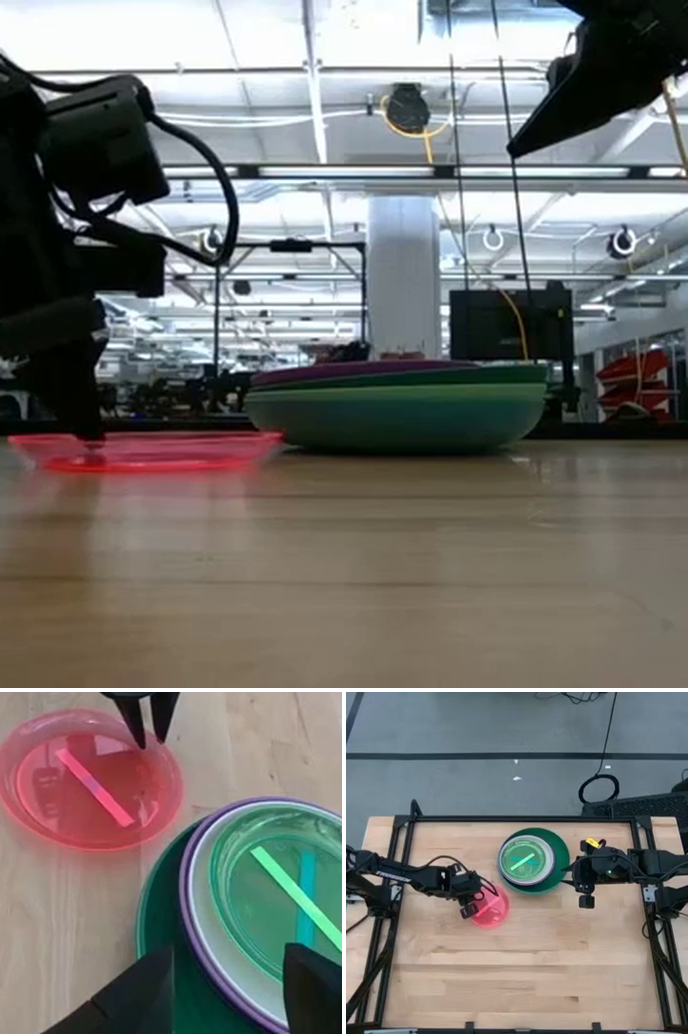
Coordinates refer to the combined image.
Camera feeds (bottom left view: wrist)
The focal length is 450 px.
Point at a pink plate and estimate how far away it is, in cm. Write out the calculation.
Pixel: (89, 777)
Endpoints: (4, 741), (171, 820)
Apparent size = sqrt((171 - 4)**2 + (820 - 741)**2) = 185 px
Real size ~ 15.8 cm
Distance from the camera = focal length * real size / apparent size = 450 * 15.8 / 185 = 38.4 cm
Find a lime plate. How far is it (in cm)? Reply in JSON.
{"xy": [306, 895], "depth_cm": 32.3}
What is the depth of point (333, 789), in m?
0.45
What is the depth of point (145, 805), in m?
0.39
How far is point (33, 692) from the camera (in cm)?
42.0
